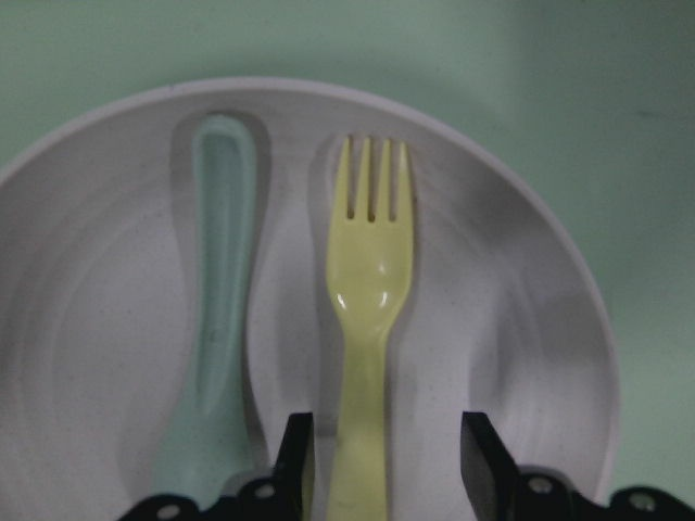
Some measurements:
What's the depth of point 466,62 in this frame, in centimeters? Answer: ~14.5cm
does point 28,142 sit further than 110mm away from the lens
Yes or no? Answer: yes
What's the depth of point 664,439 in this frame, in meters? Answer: ~0.177m
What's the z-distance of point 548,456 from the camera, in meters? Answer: ~0.161m
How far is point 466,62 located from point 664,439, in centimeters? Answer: ~14.6cm
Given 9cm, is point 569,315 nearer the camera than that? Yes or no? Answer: no
